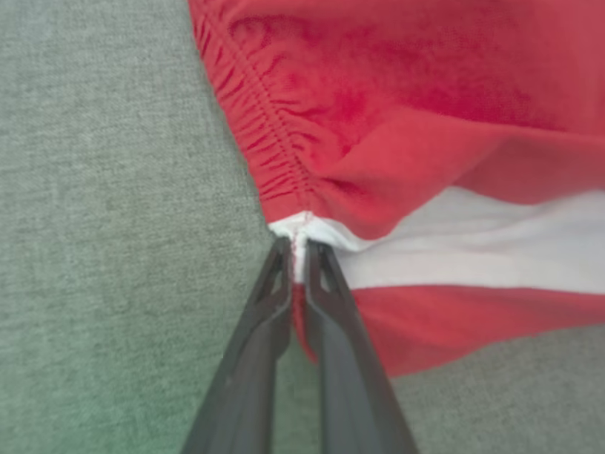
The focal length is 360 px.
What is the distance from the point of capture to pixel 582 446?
103mm

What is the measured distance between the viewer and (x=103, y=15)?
121 millimetres

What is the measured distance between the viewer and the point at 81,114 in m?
0.108

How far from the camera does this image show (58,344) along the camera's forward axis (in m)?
0.089

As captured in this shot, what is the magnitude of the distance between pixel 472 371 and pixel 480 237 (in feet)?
0.134

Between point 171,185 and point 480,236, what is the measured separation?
3.81 inches

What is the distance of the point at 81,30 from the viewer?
4.66 inches

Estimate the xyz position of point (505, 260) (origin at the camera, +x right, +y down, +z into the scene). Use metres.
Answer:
(0.064, 0.010, 0.114)

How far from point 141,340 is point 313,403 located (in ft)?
0.159

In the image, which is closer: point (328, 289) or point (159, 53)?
point (328, 289)

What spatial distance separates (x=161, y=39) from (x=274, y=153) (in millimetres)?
59

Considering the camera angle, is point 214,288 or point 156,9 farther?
point 156,9

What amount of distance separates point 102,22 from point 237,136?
6.5cm

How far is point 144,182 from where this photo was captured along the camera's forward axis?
104 mm

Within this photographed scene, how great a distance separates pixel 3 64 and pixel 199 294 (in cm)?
9.9

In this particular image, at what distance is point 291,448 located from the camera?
9.1 centimetres

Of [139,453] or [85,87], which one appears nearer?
[139,453]

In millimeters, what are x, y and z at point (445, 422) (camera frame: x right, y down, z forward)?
(40, 55, 98)

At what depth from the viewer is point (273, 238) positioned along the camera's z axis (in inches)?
4.10

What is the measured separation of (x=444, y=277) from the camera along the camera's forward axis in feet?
0.358

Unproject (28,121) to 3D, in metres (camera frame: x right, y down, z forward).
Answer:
(-0.082, -0.032, 0.105)
